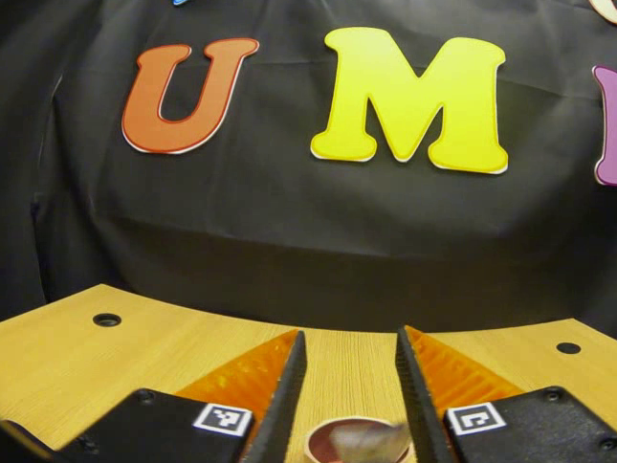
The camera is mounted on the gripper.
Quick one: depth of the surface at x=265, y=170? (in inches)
21.2 in.

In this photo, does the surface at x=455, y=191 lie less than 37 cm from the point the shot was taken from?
Nope.

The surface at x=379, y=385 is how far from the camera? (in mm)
368 mm.

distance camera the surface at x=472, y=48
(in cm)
44.0 cm.

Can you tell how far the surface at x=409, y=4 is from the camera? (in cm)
45.7 cm.

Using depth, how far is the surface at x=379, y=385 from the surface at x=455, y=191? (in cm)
38.1 cm.

